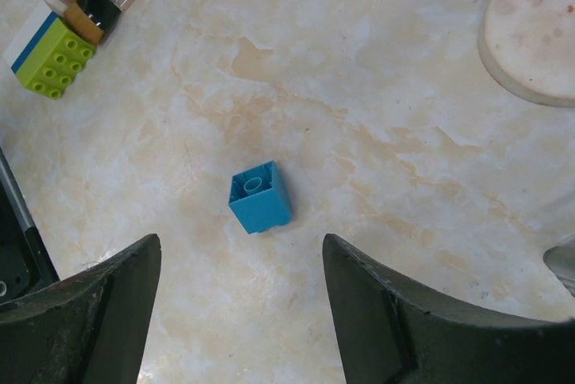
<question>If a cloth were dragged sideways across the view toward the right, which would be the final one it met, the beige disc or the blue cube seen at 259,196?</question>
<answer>the beige disc</answer>
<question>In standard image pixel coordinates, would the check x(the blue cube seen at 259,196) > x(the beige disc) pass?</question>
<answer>no</answer>
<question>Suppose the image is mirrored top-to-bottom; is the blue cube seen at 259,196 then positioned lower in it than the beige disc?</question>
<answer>no</answer>
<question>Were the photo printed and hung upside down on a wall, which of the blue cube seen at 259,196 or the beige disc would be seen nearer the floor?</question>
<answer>the beige disc</answer>
